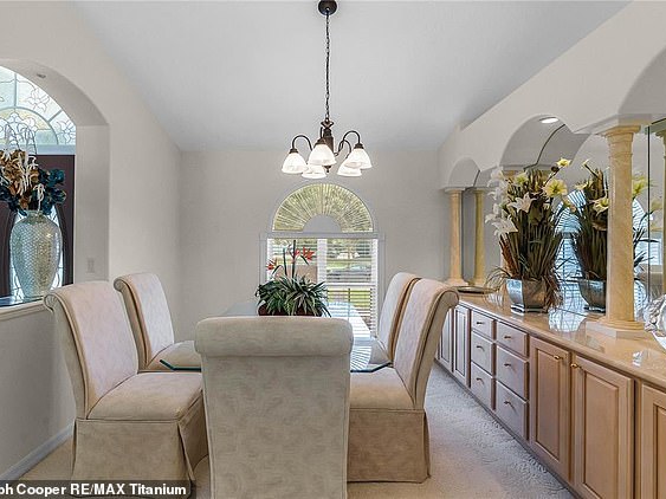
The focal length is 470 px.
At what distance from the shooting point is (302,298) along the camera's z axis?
2344 mm

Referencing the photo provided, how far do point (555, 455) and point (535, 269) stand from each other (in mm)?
1248

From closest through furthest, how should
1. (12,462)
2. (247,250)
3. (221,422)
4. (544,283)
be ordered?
(221,422) → (12,462) → (544,283) → (247,250)

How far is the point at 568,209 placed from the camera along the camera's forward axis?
3.18 metres

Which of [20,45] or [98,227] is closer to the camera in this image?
[20,45]

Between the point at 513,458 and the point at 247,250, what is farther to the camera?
the point at 247,250

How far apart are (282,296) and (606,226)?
2088mm

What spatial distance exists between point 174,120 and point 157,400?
3170mm

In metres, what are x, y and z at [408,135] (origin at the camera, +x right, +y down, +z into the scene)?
(0.82, -1.24, 5.07)

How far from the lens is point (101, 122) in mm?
3445

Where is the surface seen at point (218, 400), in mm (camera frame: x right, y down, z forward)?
(-481, 631, 1935)

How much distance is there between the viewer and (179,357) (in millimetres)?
2863

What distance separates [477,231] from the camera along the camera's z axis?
5163 millimetres

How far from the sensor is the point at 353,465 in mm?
2462

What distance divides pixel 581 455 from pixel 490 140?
2507mm

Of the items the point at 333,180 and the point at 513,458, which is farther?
the point at 333,180

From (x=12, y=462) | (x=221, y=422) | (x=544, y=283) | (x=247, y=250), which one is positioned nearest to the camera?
(x=221, y=422)

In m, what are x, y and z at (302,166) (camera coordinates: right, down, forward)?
(-0.21, -0.55, 3.08)

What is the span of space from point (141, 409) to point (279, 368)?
88 centimetres

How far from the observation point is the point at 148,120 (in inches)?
171

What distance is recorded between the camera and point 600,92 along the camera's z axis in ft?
8.04

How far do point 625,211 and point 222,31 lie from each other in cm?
289

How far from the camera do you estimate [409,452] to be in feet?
8.10
